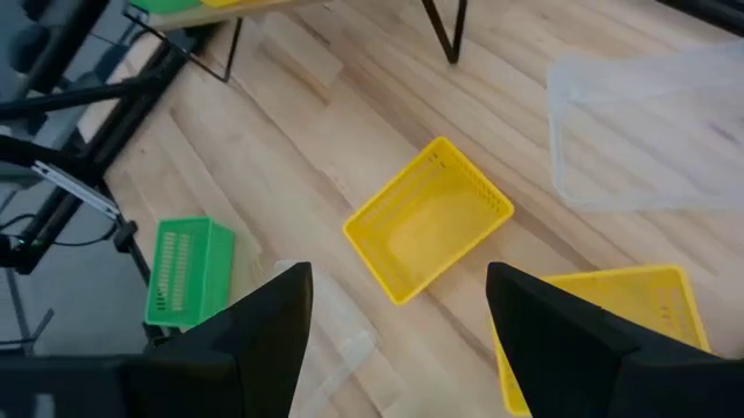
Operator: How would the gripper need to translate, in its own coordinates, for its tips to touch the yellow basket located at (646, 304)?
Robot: The move is 9.5 inches right, 5.5 inches down and 7.5 inches forward.
